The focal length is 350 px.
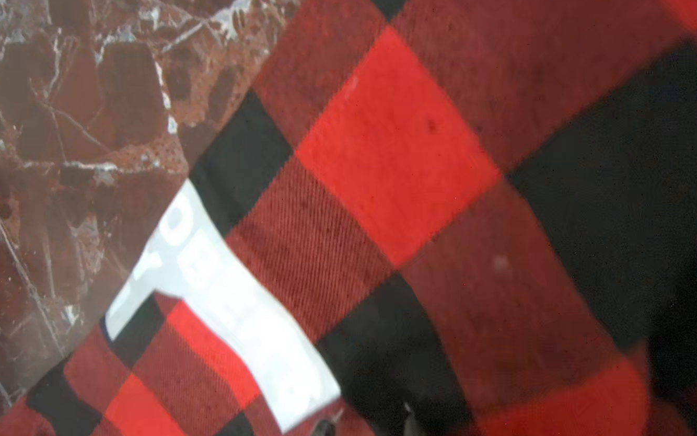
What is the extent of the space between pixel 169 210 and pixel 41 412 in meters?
0.14

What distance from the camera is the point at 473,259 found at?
0.09 m

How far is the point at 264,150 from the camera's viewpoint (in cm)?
10.9

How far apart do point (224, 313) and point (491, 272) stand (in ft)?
0.30

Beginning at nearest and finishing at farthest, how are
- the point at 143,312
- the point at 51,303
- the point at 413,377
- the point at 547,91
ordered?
the point at 547,91 < the point at 413,377 < the point at 143,312 < the point at 51,303

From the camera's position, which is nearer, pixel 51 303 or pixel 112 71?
pixel 112 71

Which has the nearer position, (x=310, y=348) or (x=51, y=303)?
(x=310, y=348)

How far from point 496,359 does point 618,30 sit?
0.07m

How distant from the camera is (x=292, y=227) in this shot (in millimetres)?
107

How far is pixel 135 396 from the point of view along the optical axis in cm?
15.2

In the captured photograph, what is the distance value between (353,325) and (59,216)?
17.6 cm

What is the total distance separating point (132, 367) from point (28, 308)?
0.374 ft

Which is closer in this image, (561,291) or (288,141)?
(561,291)

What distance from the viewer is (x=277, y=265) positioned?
0.11 m

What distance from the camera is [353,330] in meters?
0.10

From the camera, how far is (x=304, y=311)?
0.11m

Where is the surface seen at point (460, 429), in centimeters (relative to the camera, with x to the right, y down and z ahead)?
(3.0, 5.3, 9.1)

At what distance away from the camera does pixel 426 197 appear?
0.300 feet

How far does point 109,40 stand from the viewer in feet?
0.53

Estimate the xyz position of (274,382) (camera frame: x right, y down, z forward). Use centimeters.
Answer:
(-2.5, 5.3, 12.0)

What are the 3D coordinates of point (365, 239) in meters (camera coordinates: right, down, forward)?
(0.005, 0.006, 0.100)

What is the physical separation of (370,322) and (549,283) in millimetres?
49

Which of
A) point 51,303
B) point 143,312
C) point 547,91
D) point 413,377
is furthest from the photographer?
point 51,303
